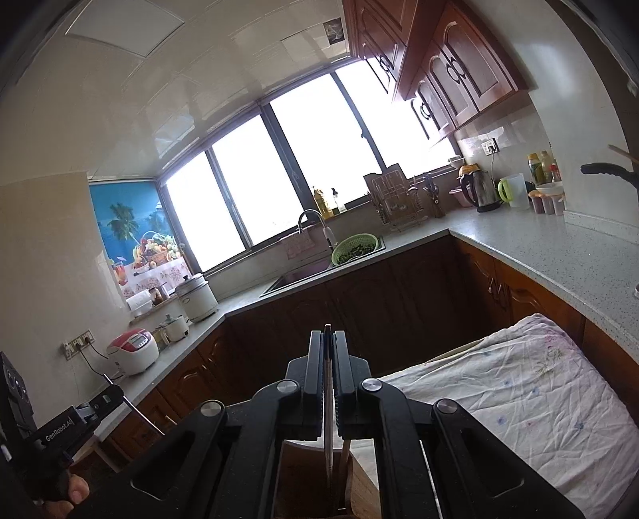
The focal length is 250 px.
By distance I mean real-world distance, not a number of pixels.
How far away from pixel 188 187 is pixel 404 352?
7.864ft

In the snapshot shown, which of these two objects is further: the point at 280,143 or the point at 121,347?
the point at 280,143

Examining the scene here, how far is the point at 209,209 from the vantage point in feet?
6.996

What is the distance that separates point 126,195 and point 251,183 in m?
1.229

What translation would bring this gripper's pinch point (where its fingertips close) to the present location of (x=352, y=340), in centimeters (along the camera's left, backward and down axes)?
(-16.0, -127.1, 35.3)

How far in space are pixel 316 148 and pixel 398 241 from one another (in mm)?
1108

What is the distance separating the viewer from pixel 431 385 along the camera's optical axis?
38.0 centimetres

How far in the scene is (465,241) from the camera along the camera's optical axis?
0.920m

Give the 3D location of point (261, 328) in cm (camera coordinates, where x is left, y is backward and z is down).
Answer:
(39.1, -147.6, 33.8)

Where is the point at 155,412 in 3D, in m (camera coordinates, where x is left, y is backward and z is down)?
(0.756, -0.776, 0.618)

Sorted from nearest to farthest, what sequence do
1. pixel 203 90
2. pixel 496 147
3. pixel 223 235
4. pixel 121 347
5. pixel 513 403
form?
pixel 513 403
pixel 121 347
pixel 496 147
pixel 203 90
pixel 223 235

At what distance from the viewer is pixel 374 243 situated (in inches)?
57.40

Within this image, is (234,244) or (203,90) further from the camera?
(234,244)

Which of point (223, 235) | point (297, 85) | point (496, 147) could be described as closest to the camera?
point (496, 147)

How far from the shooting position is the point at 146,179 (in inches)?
74.19

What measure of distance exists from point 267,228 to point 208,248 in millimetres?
686

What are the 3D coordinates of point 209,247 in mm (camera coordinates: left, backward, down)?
(1142, -2248, -266)

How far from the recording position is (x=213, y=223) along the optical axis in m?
2.167

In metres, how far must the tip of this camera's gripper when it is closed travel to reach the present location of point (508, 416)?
0.330

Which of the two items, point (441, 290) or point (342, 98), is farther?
point (342, 98)

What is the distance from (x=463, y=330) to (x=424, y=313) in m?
0.285

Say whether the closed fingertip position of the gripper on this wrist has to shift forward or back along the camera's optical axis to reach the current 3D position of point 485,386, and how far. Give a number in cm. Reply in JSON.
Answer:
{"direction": "forward", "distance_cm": 18.3}

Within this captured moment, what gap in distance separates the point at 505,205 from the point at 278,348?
1587 mm

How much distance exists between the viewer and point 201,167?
6.615 feet

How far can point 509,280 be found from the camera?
61.1 cm

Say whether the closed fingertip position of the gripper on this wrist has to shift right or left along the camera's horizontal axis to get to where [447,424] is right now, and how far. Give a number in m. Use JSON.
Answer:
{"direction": "right", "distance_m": 0.036}

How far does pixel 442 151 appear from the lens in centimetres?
162.0
